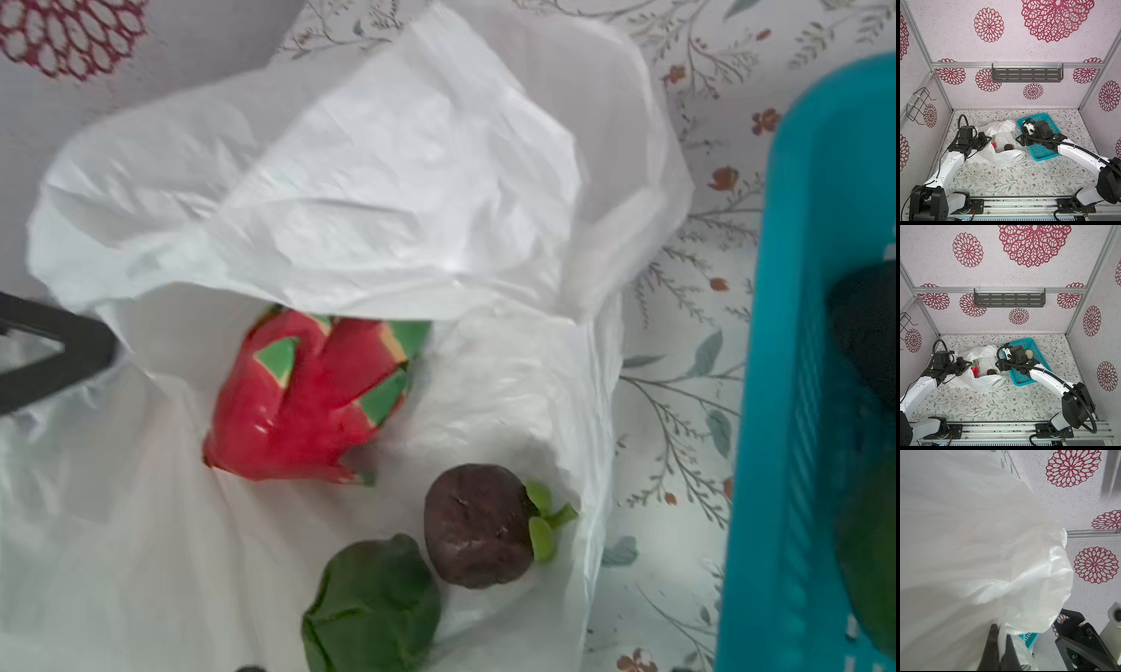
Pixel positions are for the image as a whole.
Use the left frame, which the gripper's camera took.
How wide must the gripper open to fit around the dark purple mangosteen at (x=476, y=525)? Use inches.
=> The real width of the dark purple mangosteen at (x=476, y=525) is roughly 2.6 inches.
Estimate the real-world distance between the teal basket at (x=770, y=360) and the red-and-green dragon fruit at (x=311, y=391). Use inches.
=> A string stretched from the teal basket at (x=770, y=360) to the red-and-green dragon fruit at (x=311, y=391) would measure 8.3 inches.
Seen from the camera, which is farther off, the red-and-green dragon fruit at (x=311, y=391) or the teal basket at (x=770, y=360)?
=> Ranking the red-and-green dragon fruit at (x=311, y=391) and the teal basket at (x=770, y=360) by depth, the farther comes out as the red-and-green dragon fruit.
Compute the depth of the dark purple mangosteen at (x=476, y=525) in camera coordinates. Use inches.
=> The camera is separated from the dark purple mangosteen at (x=476, y=525) by 9.4 inches.
